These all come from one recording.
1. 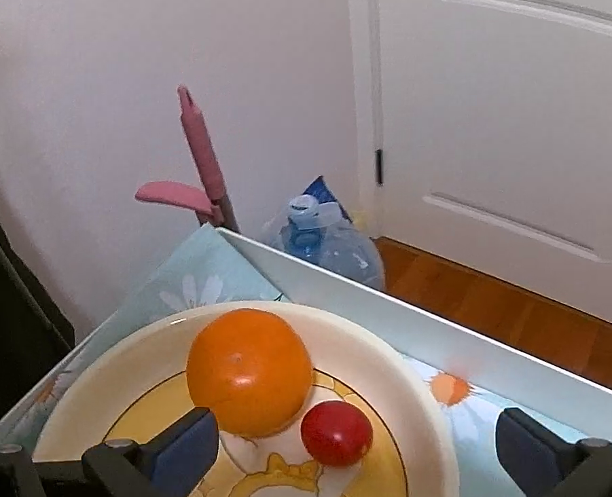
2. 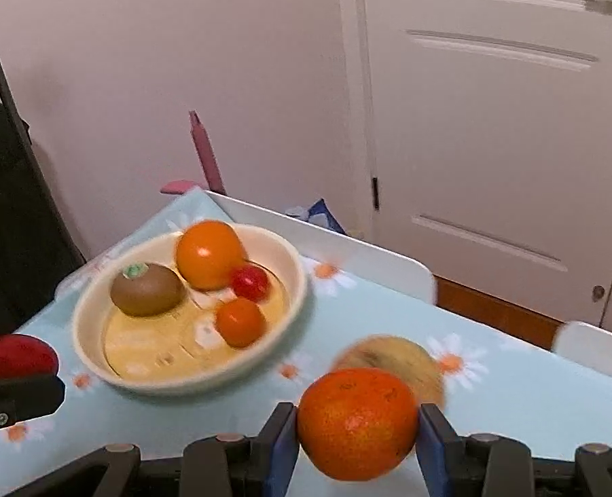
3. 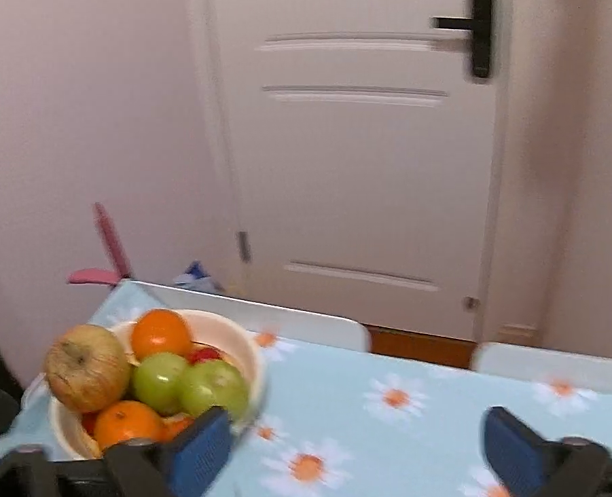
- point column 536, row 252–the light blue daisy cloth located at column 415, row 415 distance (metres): 1.027
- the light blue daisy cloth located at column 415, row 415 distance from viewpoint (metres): 0.402
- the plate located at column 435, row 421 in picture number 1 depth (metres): 0.206
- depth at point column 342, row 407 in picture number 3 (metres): 0.421
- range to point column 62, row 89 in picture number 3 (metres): 0.930
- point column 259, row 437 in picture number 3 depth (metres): 0.402
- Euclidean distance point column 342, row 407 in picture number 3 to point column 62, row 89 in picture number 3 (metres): 0.878
